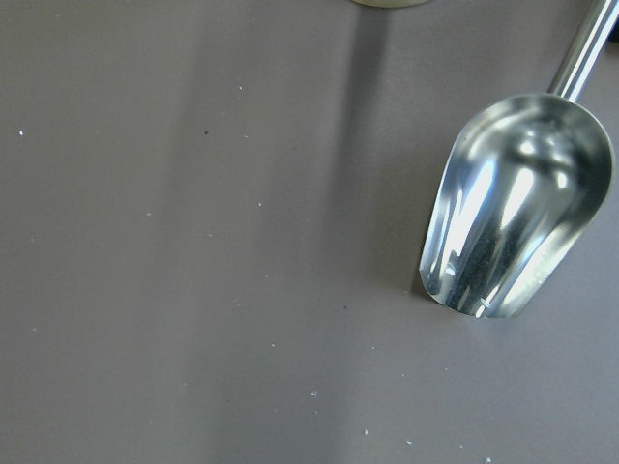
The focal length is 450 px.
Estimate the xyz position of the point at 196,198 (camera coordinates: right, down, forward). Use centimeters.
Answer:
(-8.4, -2.4, 33.0)

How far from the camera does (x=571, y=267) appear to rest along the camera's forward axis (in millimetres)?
301

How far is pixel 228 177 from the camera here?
33.0 cm

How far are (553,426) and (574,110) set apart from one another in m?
0.200

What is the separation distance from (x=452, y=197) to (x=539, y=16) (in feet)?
0.535

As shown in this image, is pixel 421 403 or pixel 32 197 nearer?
pixel 421 403

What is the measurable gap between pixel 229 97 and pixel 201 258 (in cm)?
12.4

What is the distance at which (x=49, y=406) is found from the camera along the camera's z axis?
1.044ft

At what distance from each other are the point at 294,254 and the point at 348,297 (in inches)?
1.91

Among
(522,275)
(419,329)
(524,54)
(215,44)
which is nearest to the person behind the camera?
(522,275)

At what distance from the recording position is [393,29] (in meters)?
0.336

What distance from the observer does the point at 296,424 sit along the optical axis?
30.2cm

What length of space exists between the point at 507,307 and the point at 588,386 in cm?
7.8

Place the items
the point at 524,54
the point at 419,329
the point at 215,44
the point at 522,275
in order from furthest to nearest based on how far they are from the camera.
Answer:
the point at 215,44, the point at 524,54, the point at 419,329, the point at 522,275

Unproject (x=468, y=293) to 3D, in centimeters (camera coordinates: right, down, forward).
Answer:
(10.2, 4.1, 28.8)

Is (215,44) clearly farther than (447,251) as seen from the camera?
Yes

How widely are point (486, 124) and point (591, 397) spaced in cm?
18.9

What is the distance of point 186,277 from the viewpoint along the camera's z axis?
1.058 ft

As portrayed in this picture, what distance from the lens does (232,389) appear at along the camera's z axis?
0.309m

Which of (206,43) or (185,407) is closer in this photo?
(185,407)

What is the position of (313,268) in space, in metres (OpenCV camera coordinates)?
(0.002, 0.027, 0.316)

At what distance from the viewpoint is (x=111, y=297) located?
1.067 ft

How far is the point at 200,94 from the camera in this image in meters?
0.341
